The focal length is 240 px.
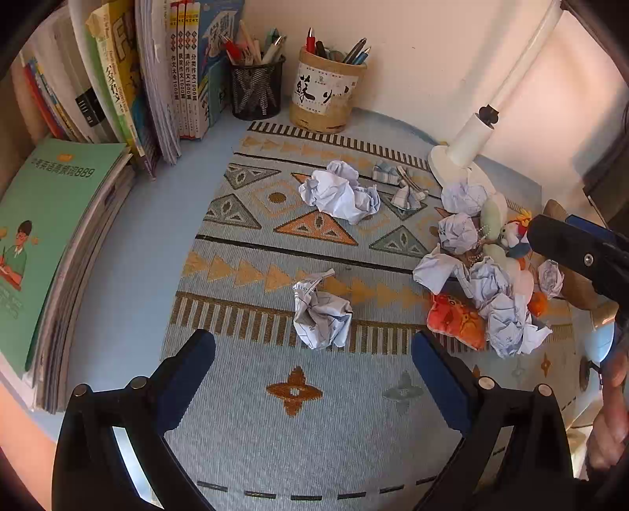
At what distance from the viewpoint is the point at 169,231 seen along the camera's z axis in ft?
0.71

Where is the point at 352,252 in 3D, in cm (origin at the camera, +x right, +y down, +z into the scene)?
(4.1, -1.1, 24.2)

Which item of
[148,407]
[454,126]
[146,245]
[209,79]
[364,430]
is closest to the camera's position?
[148,407]

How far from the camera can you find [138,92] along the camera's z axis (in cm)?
15.2

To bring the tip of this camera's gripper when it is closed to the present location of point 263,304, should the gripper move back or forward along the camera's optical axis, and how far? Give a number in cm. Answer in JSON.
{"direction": "forward", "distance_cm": 7.2}

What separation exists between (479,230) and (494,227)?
0.02 meters

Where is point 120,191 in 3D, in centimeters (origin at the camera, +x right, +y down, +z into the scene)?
(-22.2, -8.3, 20.5)

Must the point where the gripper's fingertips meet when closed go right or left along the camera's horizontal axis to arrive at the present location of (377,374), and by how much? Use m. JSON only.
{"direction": "right", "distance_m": 0.058}

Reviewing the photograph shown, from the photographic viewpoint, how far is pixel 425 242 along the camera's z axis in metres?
0.27

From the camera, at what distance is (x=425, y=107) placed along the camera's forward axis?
1.077 ft

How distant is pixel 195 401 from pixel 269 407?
6.1 cm

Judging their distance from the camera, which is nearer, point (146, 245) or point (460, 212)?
point (146, 245)

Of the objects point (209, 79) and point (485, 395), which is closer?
point (485, 395)

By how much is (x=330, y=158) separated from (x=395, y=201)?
0.10 m

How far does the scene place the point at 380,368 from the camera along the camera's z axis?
194 mm

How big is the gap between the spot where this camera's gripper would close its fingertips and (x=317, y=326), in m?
0.03

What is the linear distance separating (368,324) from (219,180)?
0.22 m

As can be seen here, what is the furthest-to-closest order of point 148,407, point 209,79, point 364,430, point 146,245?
point 209,79 → point 146,245 → point 364,430 → point 148,407

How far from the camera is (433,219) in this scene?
287mm

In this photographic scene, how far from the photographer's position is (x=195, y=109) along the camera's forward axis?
23.2 cm

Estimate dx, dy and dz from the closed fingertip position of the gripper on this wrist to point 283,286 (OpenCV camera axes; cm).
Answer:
(-2.5, -1.4, 8.2)

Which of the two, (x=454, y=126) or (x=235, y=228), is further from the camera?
(x=454, y=126)

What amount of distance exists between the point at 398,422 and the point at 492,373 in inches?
5.61

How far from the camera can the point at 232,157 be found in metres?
0.27

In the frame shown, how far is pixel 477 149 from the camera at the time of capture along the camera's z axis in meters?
0.30

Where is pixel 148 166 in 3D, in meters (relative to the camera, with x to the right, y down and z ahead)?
(-0.192, -0.114, 0.219)

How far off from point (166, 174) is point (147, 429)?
0.29 m
